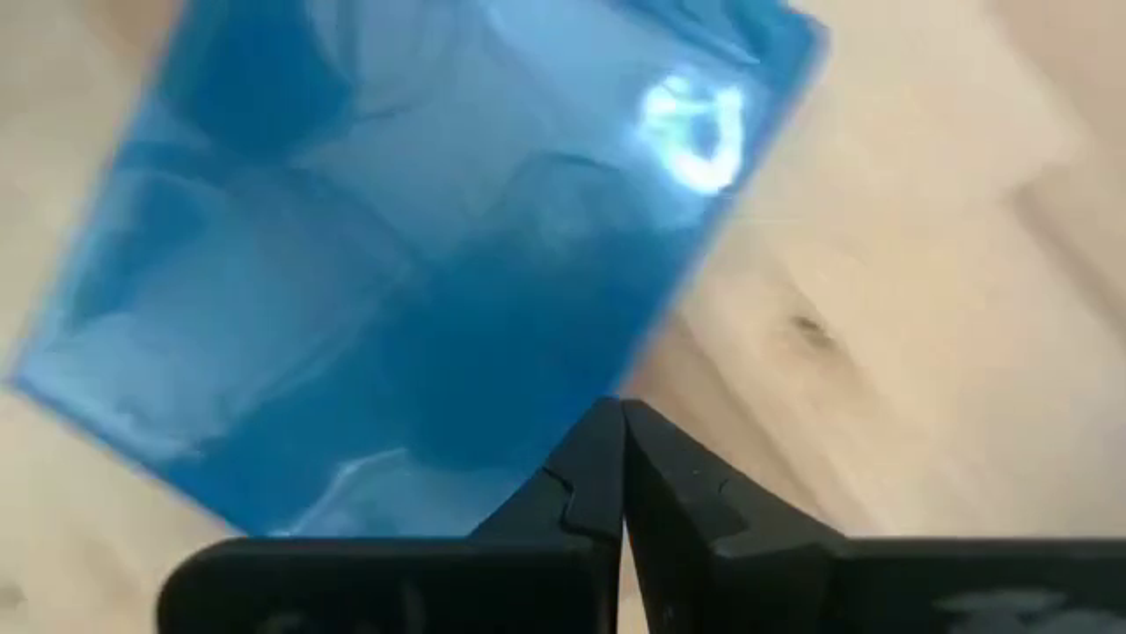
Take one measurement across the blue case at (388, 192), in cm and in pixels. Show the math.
Actual size ≈ 14.7 cm
Edges: (166, 58), (639, 344)
Size in the image = sqrt((639 - 166)^2 + (344 - 58)^2) = 553 px
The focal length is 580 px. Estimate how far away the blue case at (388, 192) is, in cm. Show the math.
Depth = focal length * actual size / size in the image = 580 * 14.7 / 553 = 15.4 cm
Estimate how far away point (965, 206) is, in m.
0.132
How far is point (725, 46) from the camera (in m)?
0.136
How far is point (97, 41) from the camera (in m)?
0.154
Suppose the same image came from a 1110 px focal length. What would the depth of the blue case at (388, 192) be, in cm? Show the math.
Depth = focal length * actual size / size in the image = 1110 * 14.7 / 553 = 29.5 cm
